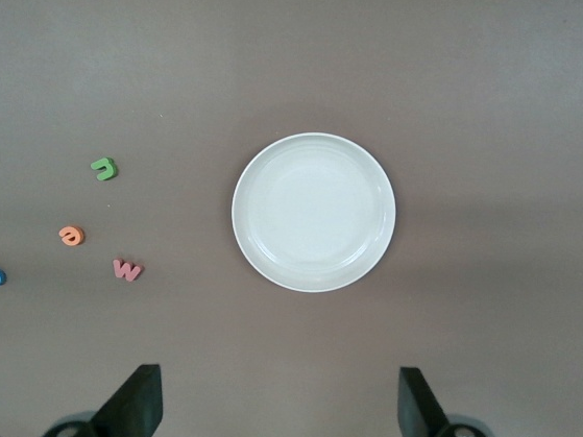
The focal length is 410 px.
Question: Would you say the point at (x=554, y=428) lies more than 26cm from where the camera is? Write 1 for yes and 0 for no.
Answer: 1

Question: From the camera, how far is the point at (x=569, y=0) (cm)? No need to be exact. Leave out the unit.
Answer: 44

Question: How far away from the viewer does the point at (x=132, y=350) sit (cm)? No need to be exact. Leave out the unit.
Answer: 57

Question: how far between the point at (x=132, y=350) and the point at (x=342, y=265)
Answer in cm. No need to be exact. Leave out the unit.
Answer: 32

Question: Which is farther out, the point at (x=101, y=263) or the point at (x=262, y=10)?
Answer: point at (x=101, y=263)

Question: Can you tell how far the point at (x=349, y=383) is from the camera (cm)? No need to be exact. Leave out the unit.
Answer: 57

